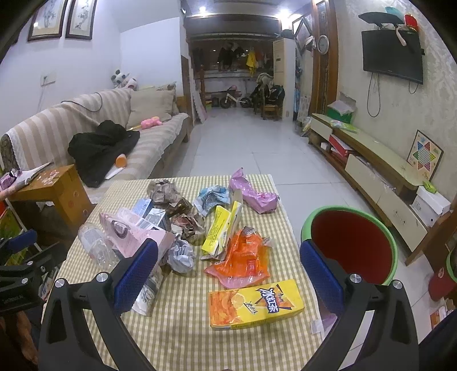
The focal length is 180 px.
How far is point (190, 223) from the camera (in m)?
0.33
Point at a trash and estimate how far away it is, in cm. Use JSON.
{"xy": [262, 202], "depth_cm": 40.6}
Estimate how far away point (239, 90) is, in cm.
423.4
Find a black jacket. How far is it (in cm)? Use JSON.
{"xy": [96, 151], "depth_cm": 70.9}
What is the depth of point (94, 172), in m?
0.66
